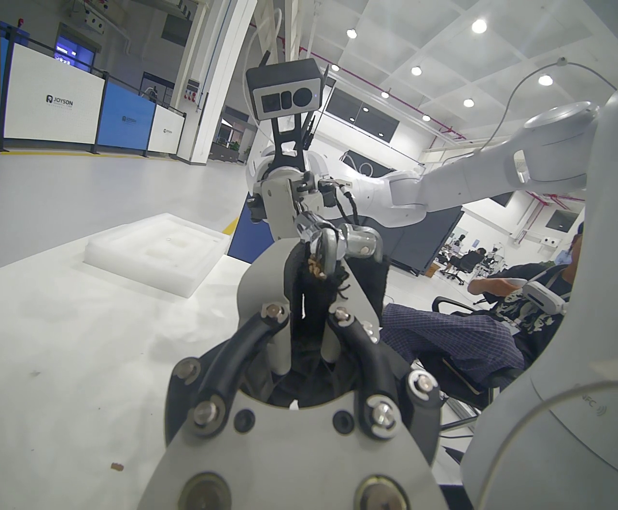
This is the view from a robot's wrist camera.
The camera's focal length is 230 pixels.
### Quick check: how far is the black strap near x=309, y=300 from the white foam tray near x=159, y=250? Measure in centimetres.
Approximately 48.0 centimetres.

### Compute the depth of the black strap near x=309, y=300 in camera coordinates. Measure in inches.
Approximately 4.3 inches.

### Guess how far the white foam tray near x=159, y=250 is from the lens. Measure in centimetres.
Approximately 48.6 centimetres.

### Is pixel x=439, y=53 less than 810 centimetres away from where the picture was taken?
Yep.

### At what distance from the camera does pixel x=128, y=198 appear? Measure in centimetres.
Approximately 246.3 centimetres.

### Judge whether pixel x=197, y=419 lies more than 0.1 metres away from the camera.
Nope.

